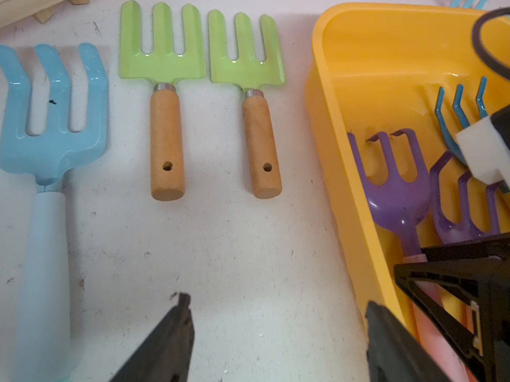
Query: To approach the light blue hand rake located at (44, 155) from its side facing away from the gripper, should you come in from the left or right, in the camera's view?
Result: Left
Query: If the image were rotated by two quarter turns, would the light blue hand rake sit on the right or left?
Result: Right
